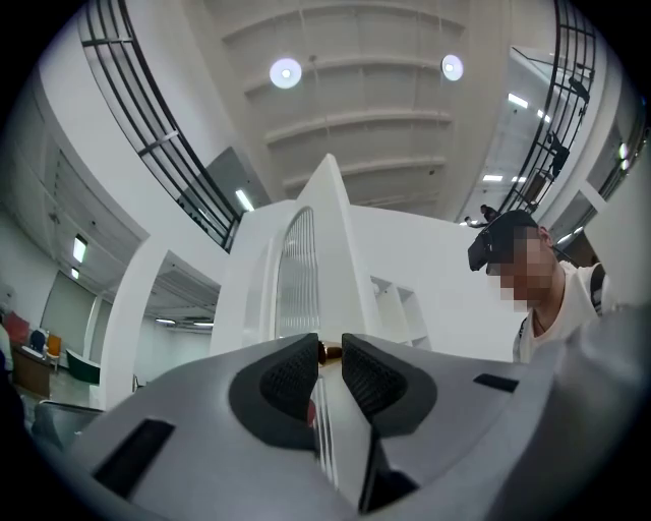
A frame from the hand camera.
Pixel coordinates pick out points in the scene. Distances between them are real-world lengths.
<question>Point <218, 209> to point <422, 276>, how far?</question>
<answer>9 feet</answer>
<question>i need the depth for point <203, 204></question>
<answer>6 feet</answer>
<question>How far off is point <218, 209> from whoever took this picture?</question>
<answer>7 feet</answer>
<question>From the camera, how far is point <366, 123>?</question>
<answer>11 feet</answer>
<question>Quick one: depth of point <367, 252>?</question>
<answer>5 feet</answer>
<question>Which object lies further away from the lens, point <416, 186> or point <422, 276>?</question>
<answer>point <416, 186></answer>
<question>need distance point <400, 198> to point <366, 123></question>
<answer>9 feet</answer>
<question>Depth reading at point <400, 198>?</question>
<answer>17 feet</answer>
